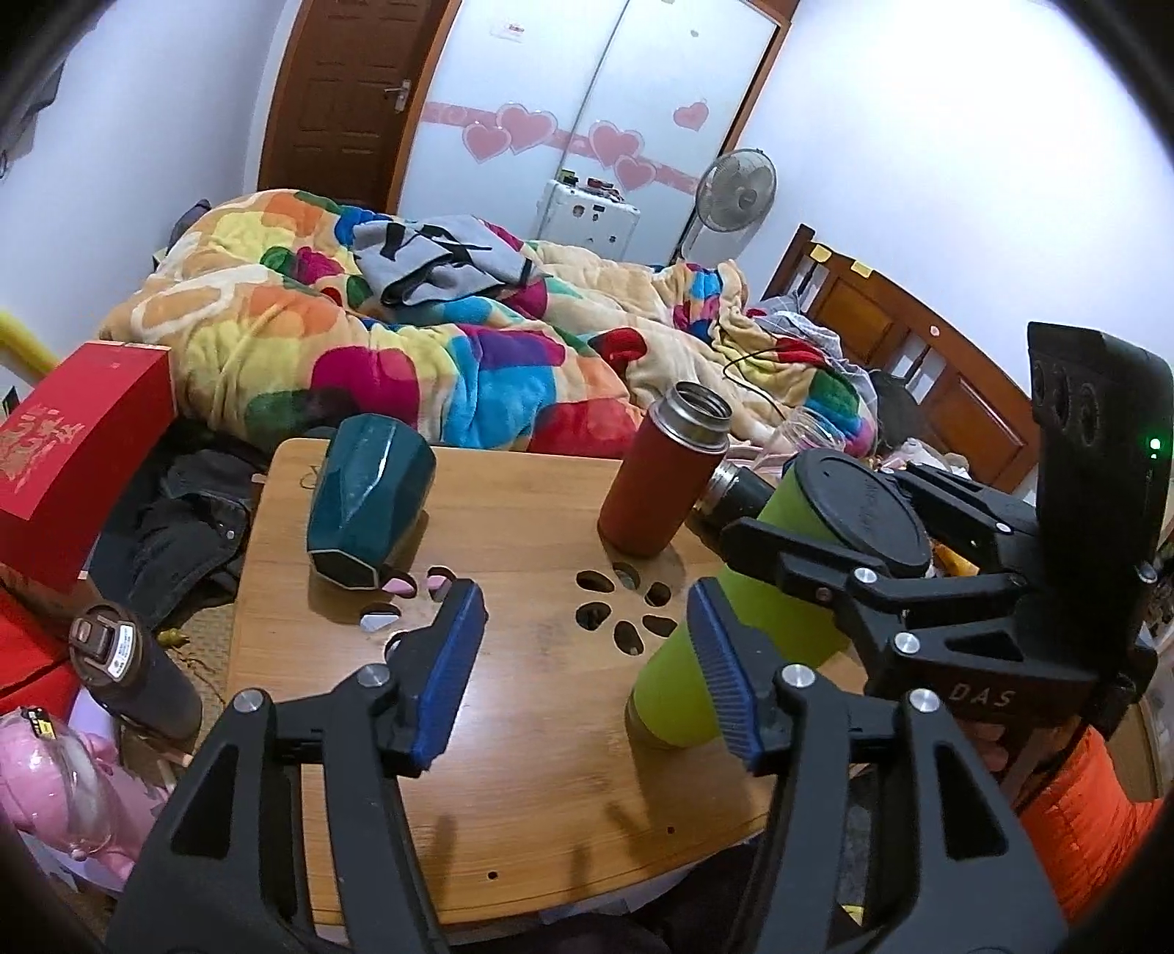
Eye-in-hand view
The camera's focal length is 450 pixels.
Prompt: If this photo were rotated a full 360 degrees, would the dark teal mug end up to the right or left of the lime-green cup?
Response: Left.

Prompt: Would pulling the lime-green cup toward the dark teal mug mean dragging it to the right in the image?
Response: No.

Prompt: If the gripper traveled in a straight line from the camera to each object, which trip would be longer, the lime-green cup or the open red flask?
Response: The open red flask.

